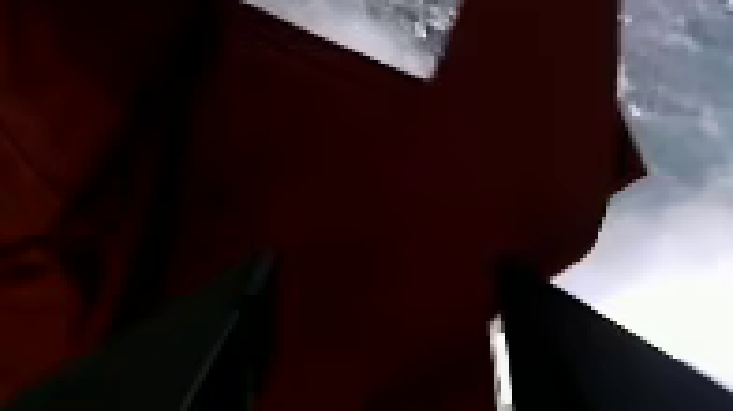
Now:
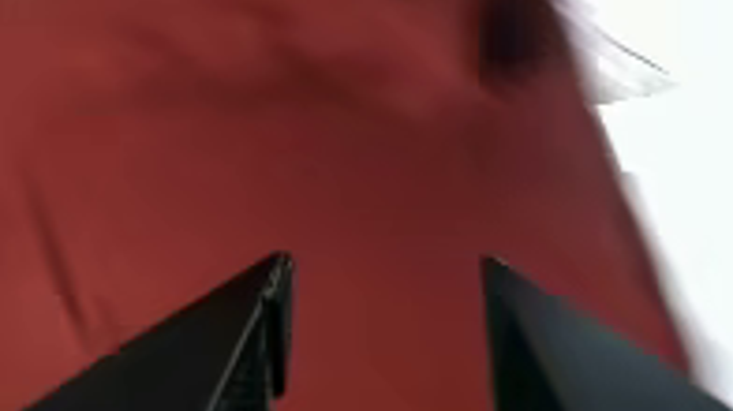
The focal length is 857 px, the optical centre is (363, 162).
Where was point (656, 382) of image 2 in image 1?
on the gripper
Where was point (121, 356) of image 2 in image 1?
on the gripper
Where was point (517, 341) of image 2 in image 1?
on the gripper
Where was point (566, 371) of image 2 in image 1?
on the gripper
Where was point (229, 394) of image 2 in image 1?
on the gripper
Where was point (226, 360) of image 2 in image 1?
on the gripper
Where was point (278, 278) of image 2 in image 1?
on the gripper
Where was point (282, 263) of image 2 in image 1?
on the gripper
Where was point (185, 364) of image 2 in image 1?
on the gripper
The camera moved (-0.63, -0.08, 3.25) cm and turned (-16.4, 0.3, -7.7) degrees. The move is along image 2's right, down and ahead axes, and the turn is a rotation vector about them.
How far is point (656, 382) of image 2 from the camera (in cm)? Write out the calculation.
Same point in image 1: it moves with the camera, so can't triangulate
Depth by eye ~ 11.1 cm
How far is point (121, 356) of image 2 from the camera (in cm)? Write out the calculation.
Same point in image 1: it moves with the camera, so can't triangulate
Depth by eye ~ 11.7 cm
